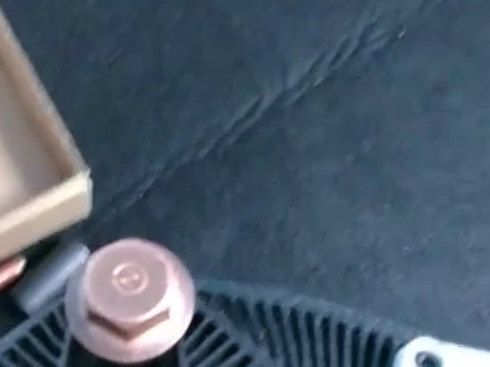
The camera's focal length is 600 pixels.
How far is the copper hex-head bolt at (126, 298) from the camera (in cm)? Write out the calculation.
Actual size ~ 2.1 cm
Endpoints: (85, 263), (177, 342)
Apparent size = sqrt((177 - 85)**2 + (342 - 263)**2) = 121 px
Distance = focal length * actual size / apparent size = 600 * 2.1 / 121 = 10.4 cm
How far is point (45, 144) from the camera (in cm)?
25.8
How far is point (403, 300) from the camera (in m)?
0.279
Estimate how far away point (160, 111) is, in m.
0.289
